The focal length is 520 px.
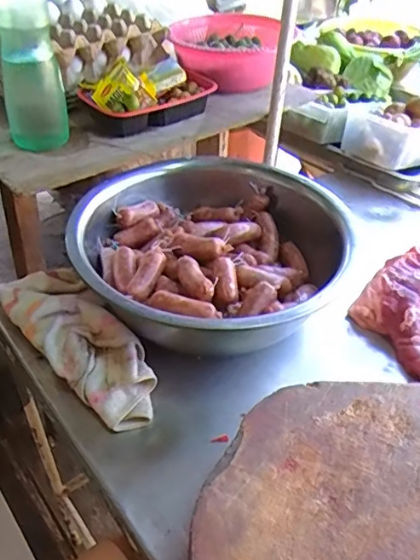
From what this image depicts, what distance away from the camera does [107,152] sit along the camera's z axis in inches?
31.52

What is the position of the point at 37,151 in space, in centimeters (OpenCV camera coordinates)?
(-26.0, -19.1, 80.5)

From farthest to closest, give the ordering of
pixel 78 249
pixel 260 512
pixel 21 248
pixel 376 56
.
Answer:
pixel 376 56
pixel 21 248
pixel 78 249
pixel 260 512

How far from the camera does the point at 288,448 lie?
475 millimetres

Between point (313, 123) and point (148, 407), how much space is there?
71.0 centimetres

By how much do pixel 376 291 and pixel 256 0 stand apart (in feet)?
3.126

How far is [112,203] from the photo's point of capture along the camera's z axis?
77.6 centimetres

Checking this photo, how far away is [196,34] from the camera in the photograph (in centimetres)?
104.1

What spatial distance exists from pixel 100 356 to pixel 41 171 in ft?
0.922

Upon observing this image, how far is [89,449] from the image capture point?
1.821ft

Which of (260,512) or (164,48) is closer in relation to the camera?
(260,512)

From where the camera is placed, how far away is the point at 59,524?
118.9 cm

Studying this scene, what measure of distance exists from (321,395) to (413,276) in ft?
1.004

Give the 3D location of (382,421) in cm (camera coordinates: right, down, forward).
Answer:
(16.8, 13.8, 50.7)

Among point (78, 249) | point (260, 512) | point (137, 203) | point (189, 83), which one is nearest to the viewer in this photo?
point (260, 512)

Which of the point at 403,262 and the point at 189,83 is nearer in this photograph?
the point at 403,262

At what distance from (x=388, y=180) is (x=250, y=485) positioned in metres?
0.770

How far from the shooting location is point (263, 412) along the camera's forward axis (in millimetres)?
505

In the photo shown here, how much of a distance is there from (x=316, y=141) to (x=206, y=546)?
86.2 centimetres

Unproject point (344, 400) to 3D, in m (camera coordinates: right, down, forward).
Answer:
(0.136, 0.122, 0.524)

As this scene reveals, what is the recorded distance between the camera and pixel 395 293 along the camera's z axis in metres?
0.737

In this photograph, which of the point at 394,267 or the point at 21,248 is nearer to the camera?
the point at 394,267

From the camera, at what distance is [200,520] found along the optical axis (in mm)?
413
